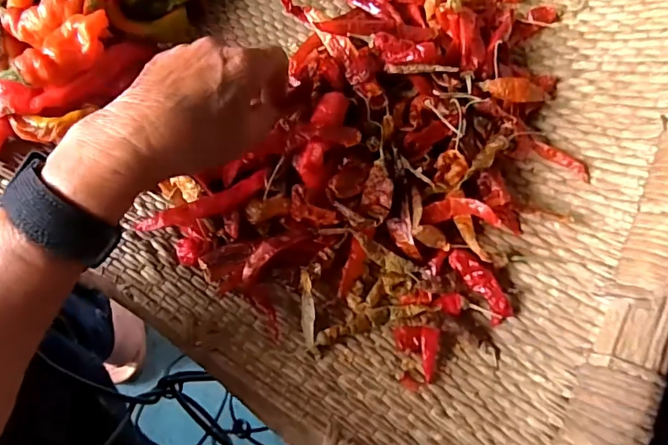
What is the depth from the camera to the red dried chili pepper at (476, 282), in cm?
33.7
